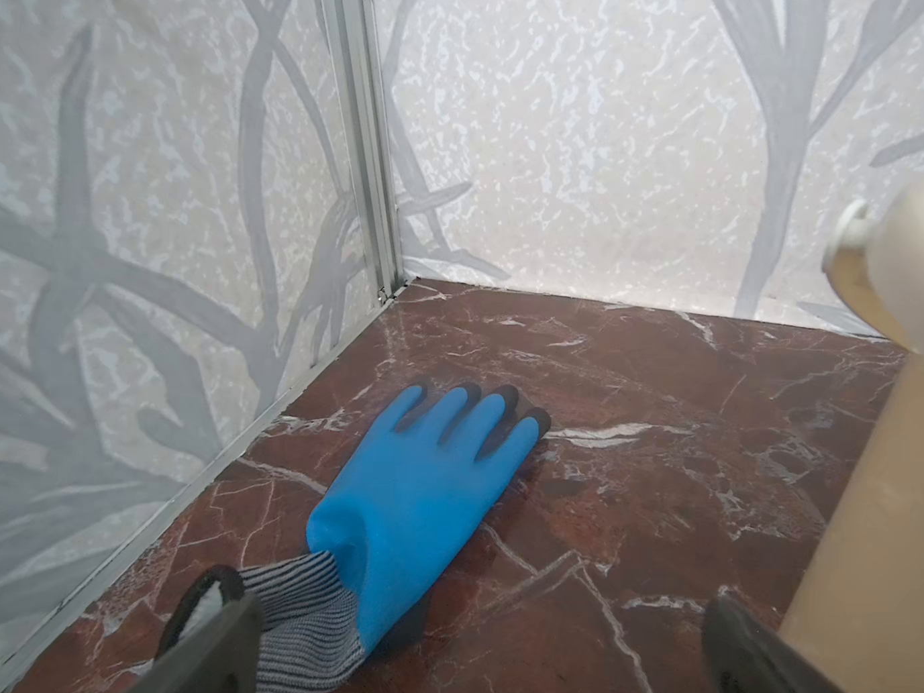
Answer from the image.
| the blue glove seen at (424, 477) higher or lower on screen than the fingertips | Higher. |
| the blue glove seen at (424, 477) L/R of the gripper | Left. |
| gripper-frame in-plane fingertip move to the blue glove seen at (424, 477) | Left: 2.7 centimetres, then down: 6.4 centimetres. |
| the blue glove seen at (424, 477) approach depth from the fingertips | 12.1 centimetres. |
